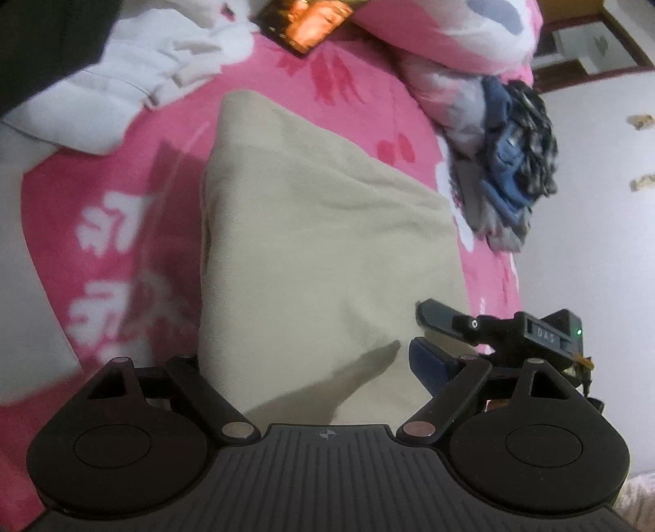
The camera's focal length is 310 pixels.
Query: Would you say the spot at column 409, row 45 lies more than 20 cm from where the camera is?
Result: Yes
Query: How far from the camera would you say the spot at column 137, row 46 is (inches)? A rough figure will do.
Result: From the lens, the spot at column 137, row 46 is about 4 in away.
